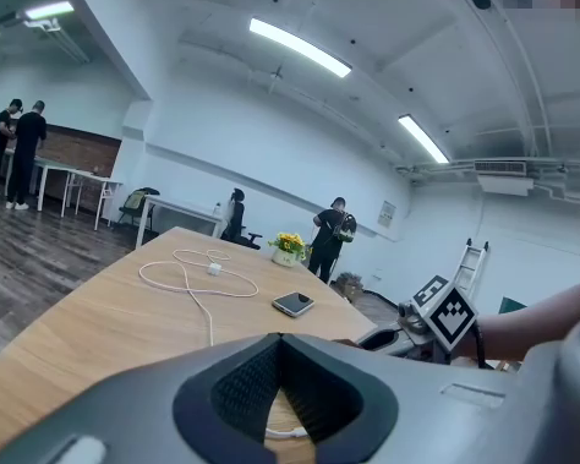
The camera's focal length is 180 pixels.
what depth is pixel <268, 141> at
2.99 m
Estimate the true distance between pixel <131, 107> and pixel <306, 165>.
3.06 m
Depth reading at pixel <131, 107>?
1.97 m
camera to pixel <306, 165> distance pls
3.28 m
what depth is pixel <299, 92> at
2.58 m
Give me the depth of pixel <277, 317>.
0.42 m
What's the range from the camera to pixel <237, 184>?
3.04 m
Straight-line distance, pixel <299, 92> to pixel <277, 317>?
3.25 m
